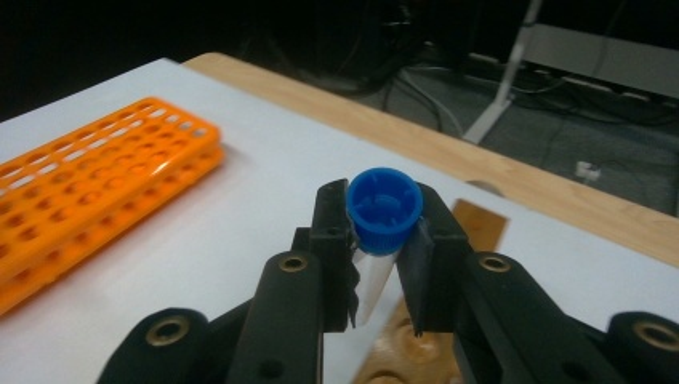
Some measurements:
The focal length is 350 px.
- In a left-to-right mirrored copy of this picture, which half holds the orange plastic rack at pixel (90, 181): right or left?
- Right
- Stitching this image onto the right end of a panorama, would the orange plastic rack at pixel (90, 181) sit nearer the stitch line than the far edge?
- Yes
